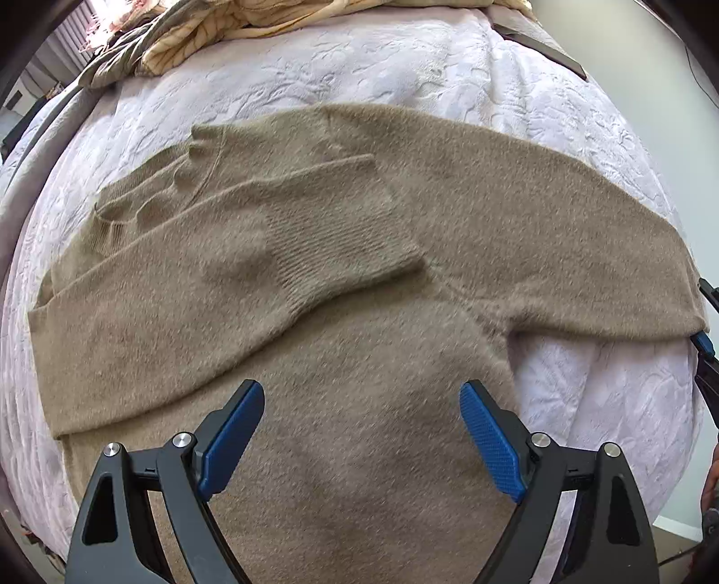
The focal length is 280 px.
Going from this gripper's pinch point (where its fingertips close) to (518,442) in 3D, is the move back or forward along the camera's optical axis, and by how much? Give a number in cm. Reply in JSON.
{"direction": "back", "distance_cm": 6.6}

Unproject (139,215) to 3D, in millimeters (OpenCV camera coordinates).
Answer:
(-195, -78, 182)

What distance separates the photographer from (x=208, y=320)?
0.16 metres

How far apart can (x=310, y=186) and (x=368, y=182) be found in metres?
0.04

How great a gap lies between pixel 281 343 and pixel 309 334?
0.059 feet

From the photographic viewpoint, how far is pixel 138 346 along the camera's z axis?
0.16 metres

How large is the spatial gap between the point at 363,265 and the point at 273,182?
0.280ft

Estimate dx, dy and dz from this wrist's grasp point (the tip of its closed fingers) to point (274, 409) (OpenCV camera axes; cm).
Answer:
(-4.8, 2.7, 1.8)

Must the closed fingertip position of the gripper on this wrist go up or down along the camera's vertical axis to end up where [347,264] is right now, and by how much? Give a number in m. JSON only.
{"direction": "up", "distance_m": 0.056}

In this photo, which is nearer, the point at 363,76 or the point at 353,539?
the point at 353,539

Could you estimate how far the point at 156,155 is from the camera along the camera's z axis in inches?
7.28

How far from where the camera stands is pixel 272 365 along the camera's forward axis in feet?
0.51

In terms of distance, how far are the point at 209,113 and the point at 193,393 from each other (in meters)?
0.25

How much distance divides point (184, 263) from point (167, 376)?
0.08 metres

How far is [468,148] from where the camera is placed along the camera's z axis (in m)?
0.17

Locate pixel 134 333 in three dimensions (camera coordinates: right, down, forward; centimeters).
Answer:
(-17.6, 2.4, 16.6)

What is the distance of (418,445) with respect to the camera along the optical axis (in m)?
0.14

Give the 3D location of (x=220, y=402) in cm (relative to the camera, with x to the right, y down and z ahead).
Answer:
(-8.6, 6.2, 15.0)

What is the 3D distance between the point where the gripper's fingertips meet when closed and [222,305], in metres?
0.10

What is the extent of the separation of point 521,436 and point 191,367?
0.18 metres

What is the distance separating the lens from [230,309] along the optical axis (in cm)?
16.0

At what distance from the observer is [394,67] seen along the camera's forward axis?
0.627 ft

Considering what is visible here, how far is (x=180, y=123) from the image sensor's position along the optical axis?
0.19 m

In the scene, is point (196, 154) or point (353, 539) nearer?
point (353, 539)
